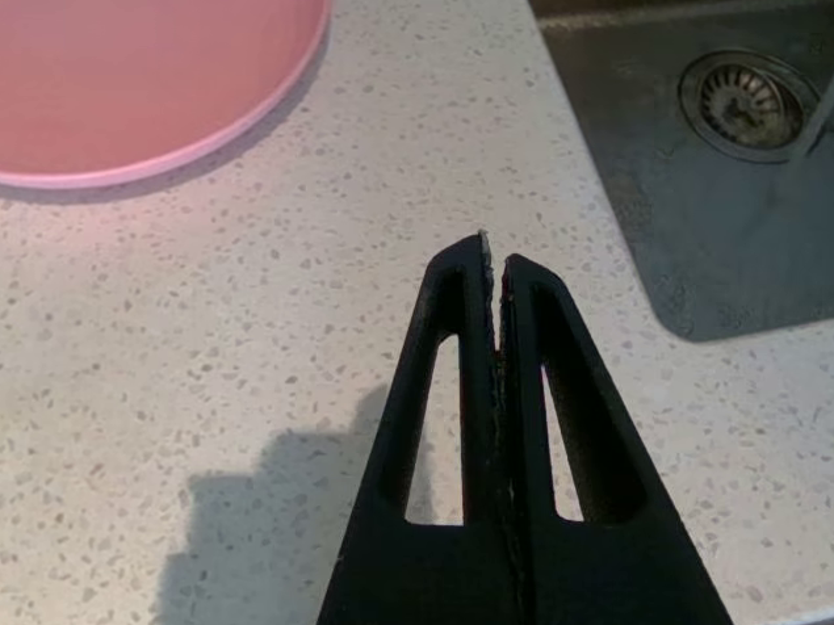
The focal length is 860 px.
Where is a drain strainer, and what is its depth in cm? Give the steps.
Position in the image: (744, 93)
Endpoints: (686, 73), (799, 131)
Size in the image = √((799 - 686)² + (131 - 73)²) = 127 px
True size ≈ 9.9 cm
Distance from the camera = focal length · true size / size in the image = 860 · 9.9 / 127 = 67.0 cm
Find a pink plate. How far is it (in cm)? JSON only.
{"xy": [83, 8], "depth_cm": 37.6}
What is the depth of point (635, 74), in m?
0.687
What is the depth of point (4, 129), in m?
0.334
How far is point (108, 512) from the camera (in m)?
0.271
